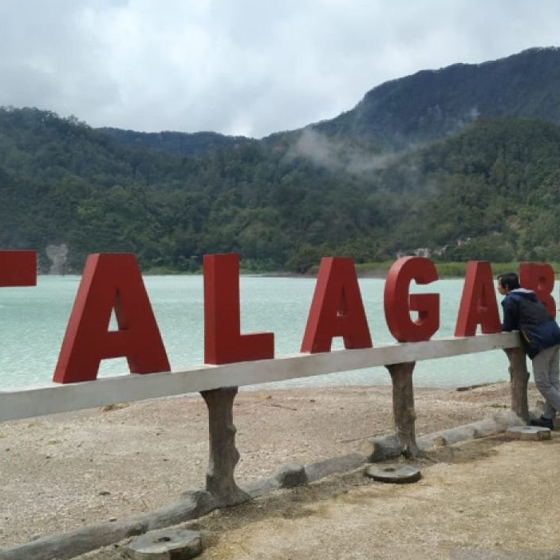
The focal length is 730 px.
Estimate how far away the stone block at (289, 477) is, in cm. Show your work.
Edge pixels: (274, 476), (307, 476)
True span ~ 28.8 cm
Span in pixels = 307 - 274 = 33 px
Distance from the camera = focal length * true span / span in pixels = 730 * 28.8 / 33 = 637.1 cm
